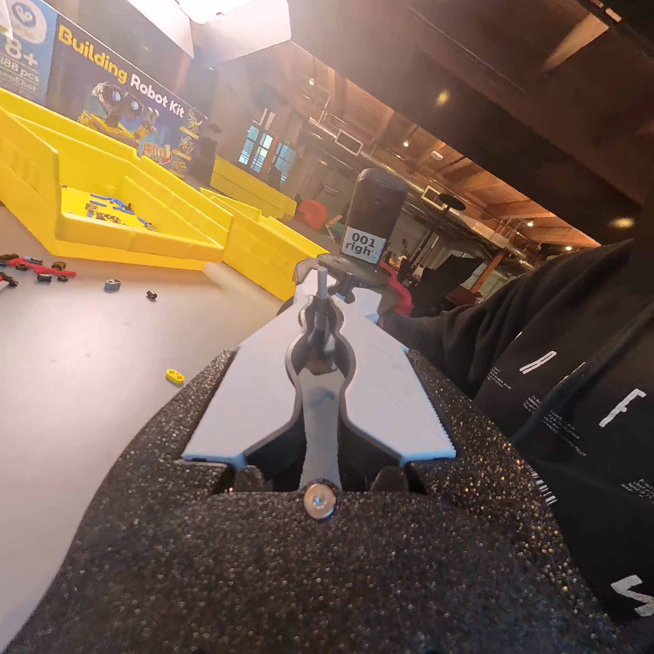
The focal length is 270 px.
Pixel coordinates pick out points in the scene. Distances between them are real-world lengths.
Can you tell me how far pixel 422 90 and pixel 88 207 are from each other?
13.710 feet

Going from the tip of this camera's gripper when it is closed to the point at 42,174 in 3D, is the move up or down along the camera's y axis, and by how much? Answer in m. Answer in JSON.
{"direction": "up", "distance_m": 0.127}

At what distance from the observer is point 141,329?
0.26 meters

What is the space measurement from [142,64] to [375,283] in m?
0.63

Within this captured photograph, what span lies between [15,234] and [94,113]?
1.057ft

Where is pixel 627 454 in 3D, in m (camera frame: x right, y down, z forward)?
(0.181, 0.076, 0.165)

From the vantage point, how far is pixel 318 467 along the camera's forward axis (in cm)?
22.2

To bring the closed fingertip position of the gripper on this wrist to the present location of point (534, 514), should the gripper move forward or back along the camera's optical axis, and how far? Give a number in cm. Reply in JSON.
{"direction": "back", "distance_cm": 9.9}

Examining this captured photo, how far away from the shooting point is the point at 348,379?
9.7 cm

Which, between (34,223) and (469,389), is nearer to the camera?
(34,223)

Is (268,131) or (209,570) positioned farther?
(268,131)

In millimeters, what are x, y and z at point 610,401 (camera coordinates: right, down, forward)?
(194, 51, 188)

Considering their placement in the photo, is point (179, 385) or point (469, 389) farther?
point (469, 389)

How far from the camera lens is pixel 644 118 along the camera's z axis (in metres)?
2.83

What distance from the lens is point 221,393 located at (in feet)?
0.26

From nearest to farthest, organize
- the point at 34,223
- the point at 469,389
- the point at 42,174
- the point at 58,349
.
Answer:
the point at 58,349
the point at 42,174
the point at 34,223
the point at 469,389

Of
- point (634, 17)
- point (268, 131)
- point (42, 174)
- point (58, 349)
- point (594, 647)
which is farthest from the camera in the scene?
point (268, 131)

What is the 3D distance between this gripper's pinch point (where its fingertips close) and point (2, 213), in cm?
40.4

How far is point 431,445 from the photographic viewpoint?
0.218ft

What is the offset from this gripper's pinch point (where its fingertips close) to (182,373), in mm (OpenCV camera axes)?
(-125, 55, 84)

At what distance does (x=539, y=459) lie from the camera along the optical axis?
196mm

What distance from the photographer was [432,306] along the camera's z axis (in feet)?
3.74

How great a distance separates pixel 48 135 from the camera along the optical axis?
409 millimetres

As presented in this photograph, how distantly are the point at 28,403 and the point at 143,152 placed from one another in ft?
1.92

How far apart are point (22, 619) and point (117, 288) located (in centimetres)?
26.9

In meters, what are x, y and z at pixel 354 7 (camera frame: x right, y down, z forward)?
(0.300, -3.448, 2.962)

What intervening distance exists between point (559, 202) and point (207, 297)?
4939 mm
